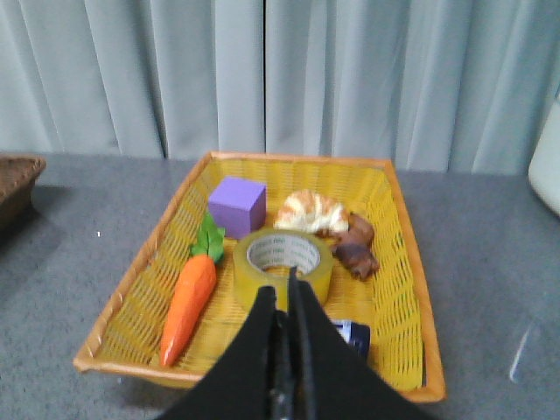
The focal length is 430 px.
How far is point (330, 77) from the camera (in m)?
0.731
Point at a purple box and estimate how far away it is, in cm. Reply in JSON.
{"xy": [237, 206], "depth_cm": 53.6}
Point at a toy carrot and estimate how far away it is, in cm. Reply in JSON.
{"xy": [188, 302], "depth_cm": 44.2}
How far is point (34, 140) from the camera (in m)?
0.848
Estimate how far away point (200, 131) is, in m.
0.809
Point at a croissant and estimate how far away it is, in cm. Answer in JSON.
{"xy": [311, 213], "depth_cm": 55.7}
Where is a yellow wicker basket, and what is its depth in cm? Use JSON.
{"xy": [131, 289], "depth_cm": 42.6}
